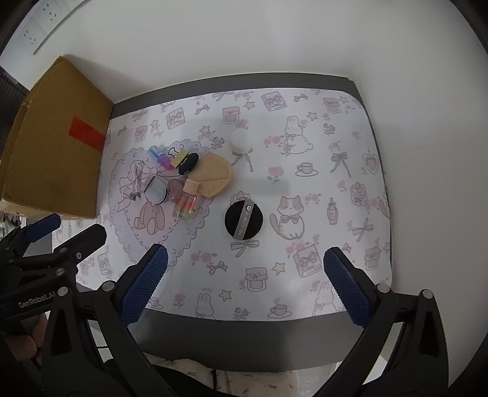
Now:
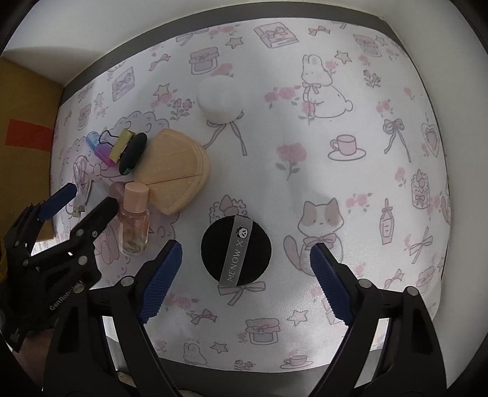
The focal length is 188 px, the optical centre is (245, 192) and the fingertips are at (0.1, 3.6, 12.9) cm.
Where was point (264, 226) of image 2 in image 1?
[259, 207]
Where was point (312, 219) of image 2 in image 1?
[285, 206]
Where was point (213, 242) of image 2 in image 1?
[232, 213]
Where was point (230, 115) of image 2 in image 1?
[246, 150]
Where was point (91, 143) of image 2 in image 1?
[155, 153]
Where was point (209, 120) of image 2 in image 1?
[234, 151]
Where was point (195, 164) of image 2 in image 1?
[228, 173]
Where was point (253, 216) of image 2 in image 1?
[254, 202]
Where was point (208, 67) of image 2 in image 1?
[233, 119]
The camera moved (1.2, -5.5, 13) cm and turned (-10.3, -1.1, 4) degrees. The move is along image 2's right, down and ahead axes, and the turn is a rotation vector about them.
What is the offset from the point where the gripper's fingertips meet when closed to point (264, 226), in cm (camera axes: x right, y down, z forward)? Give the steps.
Match in image 1: (259, 207)
Lens distortion: small
Corrected for the turn = (259, 207) rotated by (10.3, 1.1, -4) degrees = (263, 172)
Disparity in y = 172 - 226 = -54 px
Pixels from centre = 172 - 192 = -20 px
Depth = (focal length · move down - pixels from centre · move ahead) / disparity = (188 · (-5.5) - (-20) · 13) / (-54) = (-1034 - (-260)) / (-54) = -774 / (-54) = 14.3 cm
Right of the camera = (x - centre x) · depth / focal length = (264 - 245) · 14.3 / 188 = 1.4 cm
Down from the camera = (y - centre y) · depth / focal length = (226 - 192) · 14.3 / 188 = 2.6 cm
Offset = (right, down, depth) - fingertips = (1.4, 2.6, 14.3) - (0.1, 3.6, 12.9) = (1.3, -1.0, 1.4) cm
Between the fingers? no
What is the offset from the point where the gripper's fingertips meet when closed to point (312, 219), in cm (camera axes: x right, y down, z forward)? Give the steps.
Match in image 1: (285, 206)
Lens distortion: small
Corrected for the turn = (285, 206) rotated by (10.3, 1.1, -4) degrees = (289, 169)
Disparity in y = 169 - 219 = -50 px
Pixels from centre = 169 - 192 = -23 px
Depth = (focal length · move down - pixels from centre · move ahead) / disparity = (188 · (-5.5) - (-23) · 13) / (-50) = (-1034 - (-299)) / (-50) = -735 / (-50) = 14.7 cm
Right of the camera ≈ 5.5 cm
Down from the camera ≈ 2.2 cm
Offset = (right, down, depth) - fingertips = (5.5, 2.2, 14.7) - (0.1, 3.6, 12.9) = (5.4, -1.4, 1.8) cm
Between the fingers? no
